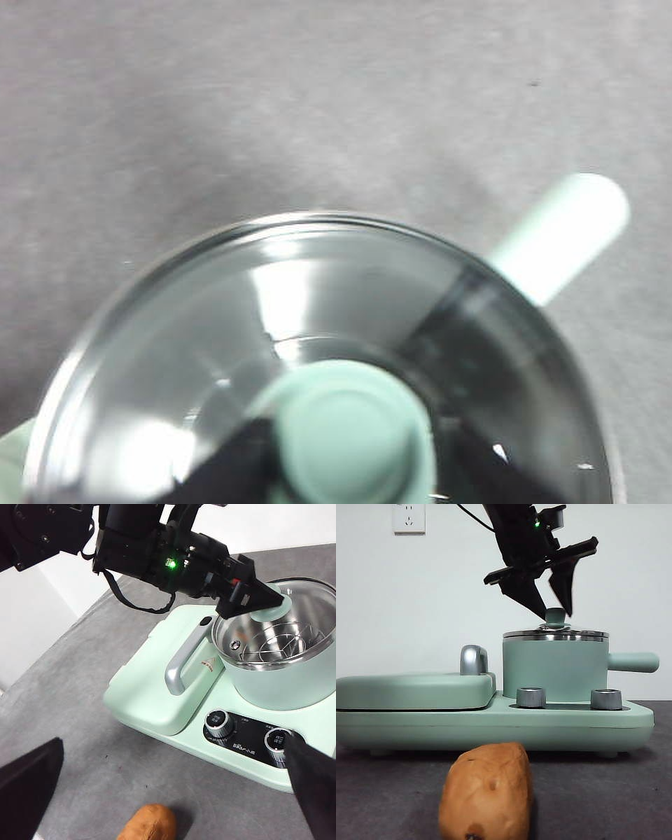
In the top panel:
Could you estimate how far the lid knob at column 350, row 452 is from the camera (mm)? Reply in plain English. The lid knob at column 350, row 452 appears at a camera distance of 110 mm.
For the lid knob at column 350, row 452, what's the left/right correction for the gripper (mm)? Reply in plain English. Seen from the wrist camera, the lid knob at column 350, row 452 is offset from the fingertips by 2 mm left.
